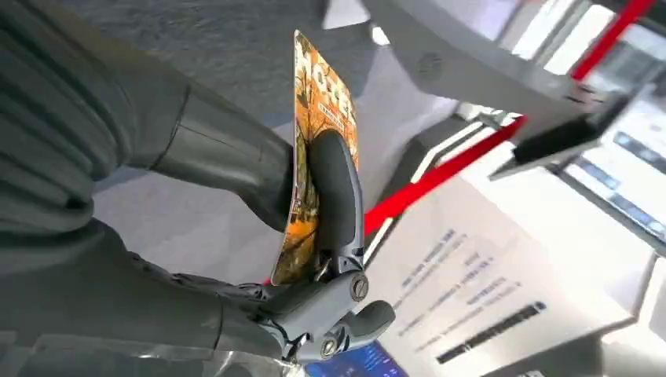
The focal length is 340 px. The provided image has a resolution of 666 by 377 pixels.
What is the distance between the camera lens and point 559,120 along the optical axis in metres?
0.981

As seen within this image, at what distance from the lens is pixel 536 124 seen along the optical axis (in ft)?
3.407

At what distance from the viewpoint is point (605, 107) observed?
0.931m

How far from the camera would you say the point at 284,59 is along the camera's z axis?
1407 millimetres

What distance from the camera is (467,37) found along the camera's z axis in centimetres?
115.2

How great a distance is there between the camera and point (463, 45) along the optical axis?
1111 mm

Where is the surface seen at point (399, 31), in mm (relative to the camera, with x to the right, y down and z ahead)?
(237, -574, 1219)

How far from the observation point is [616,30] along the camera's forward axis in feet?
3.370

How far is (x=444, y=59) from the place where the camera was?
3.775 ft

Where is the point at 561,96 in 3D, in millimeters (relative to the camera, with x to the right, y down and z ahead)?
(663, -274, 981)

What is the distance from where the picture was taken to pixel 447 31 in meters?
1.152
